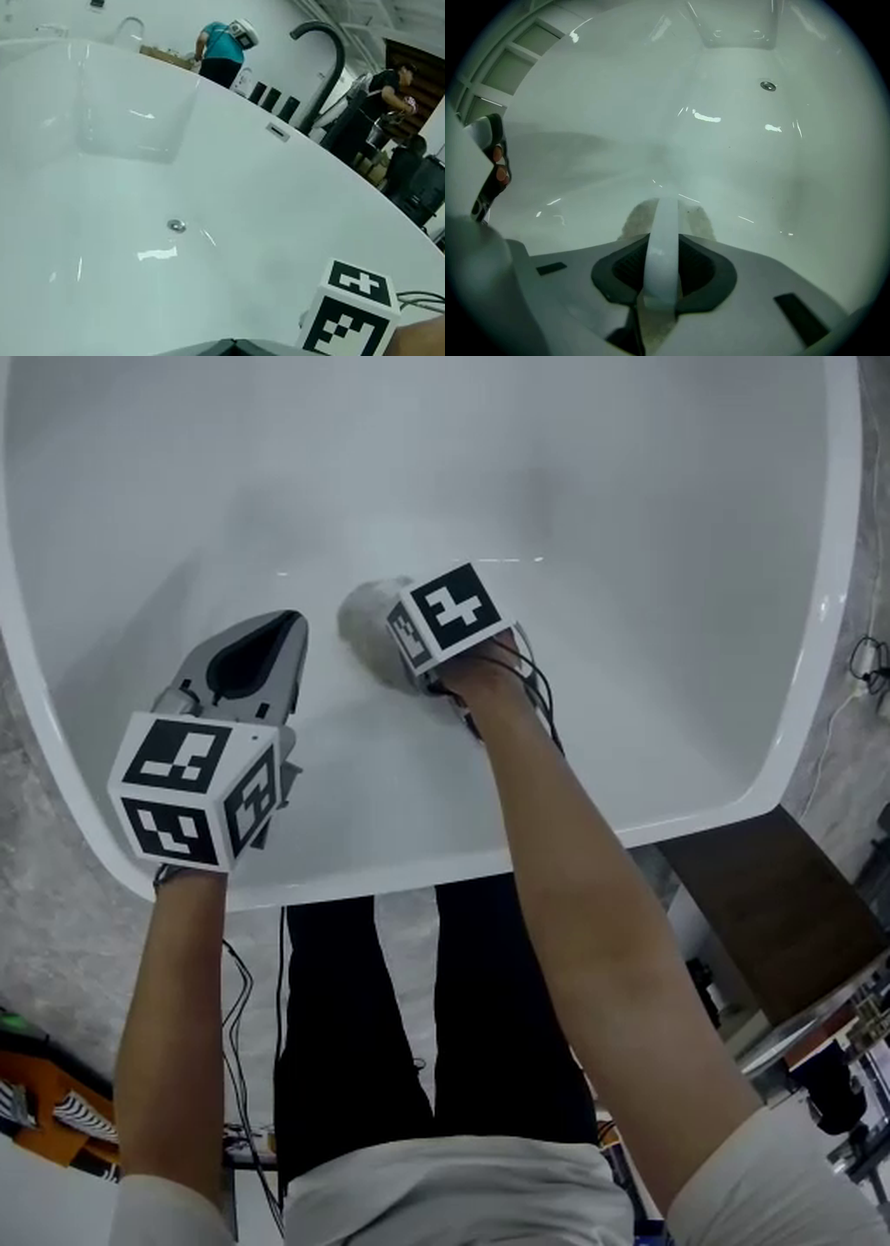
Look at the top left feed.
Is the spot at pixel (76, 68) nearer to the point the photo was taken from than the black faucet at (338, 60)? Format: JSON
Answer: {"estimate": false}
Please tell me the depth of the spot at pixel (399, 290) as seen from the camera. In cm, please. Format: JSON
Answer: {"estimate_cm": 30.5}
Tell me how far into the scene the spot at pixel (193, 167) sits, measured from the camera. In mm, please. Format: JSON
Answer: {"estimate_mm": 984}
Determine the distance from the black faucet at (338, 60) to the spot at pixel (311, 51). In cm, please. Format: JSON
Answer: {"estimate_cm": 437.9}
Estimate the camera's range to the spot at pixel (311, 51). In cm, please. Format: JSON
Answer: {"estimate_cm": 401.2}
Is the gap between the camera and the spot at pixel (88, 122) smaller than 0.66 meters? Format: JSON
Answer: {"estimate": false}
